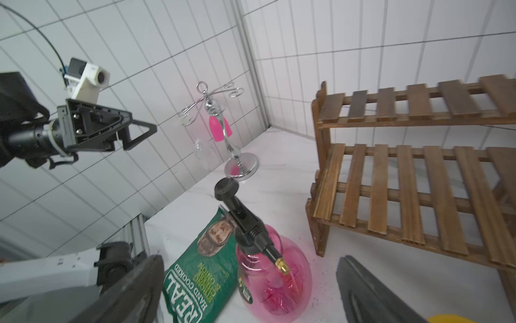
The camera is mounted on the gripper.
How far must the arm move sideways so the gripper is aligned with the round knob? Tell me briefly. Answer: Roughly 3.2 centimetres left.
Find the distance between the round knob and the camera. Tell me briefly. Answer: Around 22.7 centimetres.
